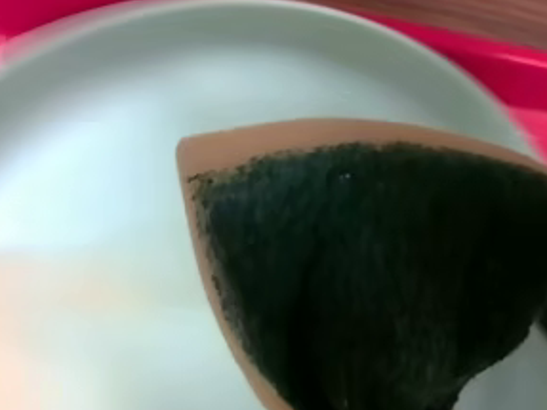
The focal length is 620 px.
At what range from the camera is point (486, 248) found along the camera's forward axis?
89 millimetres

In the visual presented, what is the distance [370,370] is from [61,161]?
0.317 ft

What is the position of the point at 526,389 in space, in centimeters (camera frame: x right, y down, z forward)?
(7.4, 5.5, 17.1)

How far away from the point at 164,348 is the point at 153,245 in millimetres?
25

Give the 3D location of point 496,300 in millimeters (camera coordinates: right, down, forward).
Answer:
(34, 14, 89)

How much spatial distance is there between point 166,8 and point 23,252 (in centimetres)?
6.3

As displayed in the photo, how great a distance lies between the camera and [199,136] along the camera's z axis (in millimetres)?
158

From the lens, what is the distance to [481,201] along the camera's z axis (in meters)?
0.090

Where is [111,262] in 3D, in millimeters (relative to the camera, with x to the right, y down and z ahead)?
(-37, 14, 154)

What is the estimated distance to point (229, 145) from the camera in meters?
0.158

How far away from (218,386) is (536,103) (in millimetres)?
131

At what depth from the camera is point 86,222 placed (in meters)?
0.153

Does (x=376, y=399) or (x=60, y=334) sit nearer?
(x=376, y=399)

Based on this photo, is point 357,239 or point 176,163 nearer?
point 357,239

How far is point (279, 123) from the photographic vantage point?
0.161m

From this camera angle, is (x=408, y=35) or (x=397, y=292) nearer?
(x=397, y=292)

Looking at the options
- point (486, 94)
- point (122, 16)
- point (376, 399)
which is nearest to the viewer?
point (376, 399)

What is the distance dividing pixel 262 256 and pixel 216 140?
7.5cm

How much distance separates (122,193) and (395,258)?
86mm

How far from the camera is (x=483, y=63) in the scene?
173 mm

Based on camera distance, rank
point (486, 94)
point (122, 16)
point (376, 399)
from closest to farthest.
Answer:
point (376, 399)
point (122, 16)
point (486, 94)

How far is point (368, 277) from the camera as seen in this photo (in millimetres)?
86

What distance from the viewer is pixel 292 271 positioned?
0.087m
